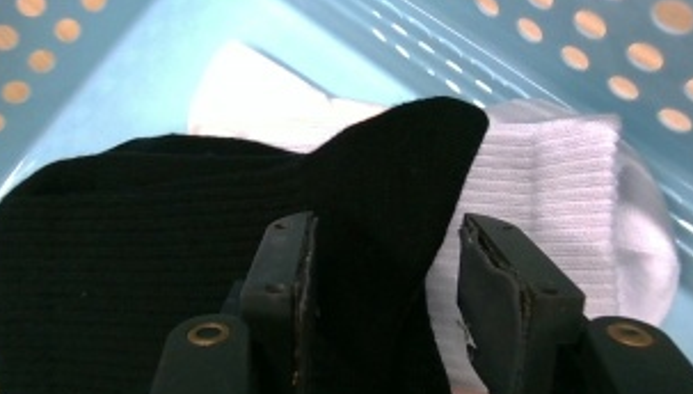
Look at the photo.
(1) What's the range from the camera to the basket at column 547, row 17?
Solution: 5.2 inches
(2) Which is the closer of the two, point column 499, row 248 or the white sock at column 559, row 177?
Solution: Point column 499, row 248
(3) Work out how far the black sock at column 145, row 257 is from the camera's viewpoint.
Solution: 5.2 inches
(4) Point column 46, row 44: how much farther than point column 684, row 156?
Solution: 1.9 inches
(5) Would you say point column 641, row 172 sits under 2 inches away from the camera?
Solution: No
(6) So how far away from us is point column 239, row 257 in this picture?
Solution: 4.8 inches
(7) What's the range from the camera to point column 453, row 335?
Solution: 5.1 inches
